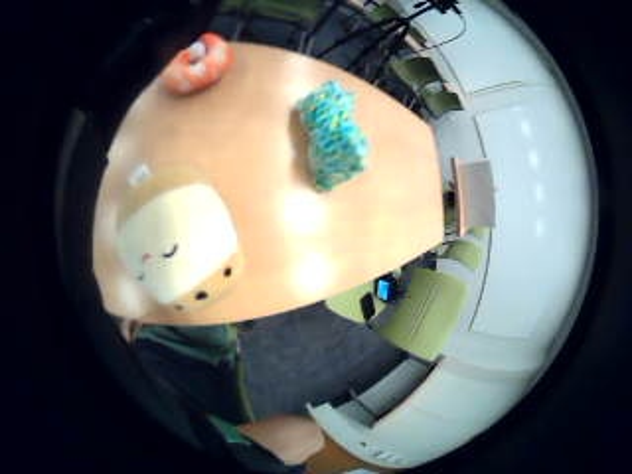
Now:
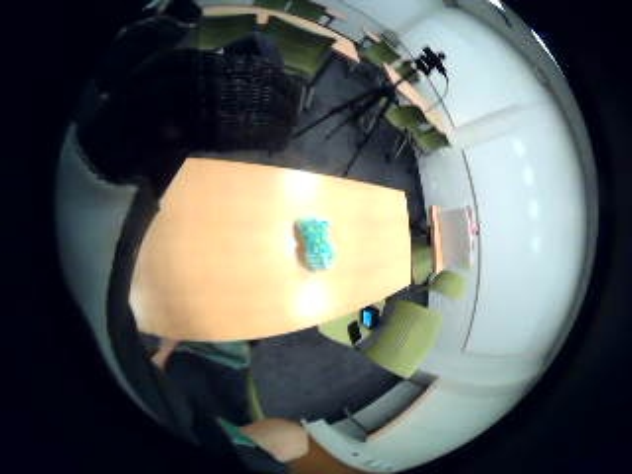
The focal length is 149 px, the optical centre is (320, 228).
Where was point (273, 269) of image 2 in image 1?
[248, 167]
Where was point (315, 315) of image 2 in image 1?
[329, 270]
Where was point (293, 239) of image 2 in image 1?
[289, 123]
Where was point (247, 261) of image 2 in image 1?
[199, 149]
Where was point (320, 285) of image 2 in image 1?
[339, 213]
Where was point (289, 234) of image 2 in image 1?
[282, 113]
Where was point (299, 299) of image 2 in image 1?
[300, 235]
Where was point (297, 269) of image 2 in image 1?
[295, 174]
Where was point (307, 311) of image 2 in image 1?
[315, 261]
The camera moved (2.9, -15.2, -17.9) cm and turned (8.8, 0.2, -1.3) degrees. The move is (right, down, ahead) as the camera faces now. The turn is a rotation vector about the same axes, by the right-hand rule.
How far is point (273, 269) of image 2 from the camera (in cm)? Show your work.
In image 1: (248, 167)
Lens distortion: too large to triangulate
Estimated depth: about 35.1 cm
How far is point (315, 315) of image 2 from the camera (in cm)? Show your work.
In image 1: (329, 270)
Lens distortion: too large to triangulate
Estimated depth: about 39.7 cm
